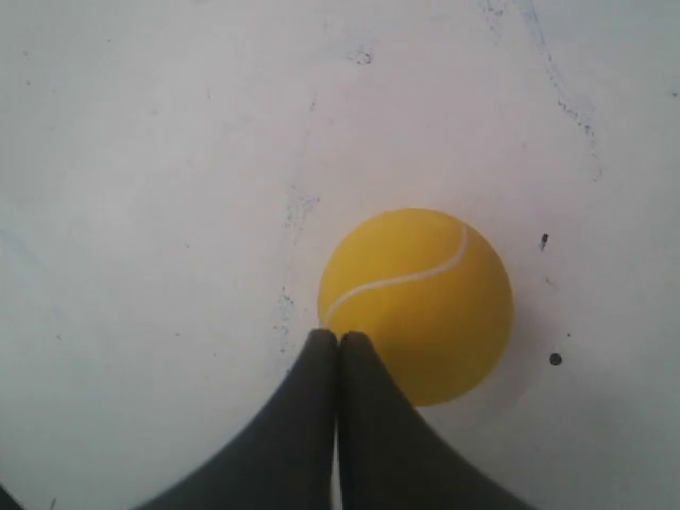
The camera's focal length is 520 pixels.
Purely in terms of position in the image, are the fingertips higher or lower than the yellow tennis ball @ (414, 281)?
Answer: lower
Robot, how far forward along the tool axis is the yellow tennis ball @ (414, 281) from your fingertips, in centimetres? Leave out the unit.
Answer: 2.7
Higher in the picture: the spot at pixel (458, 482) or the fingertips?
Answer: the fingertips
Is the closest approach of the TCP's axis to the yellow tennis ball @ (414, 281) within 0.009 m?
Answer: no
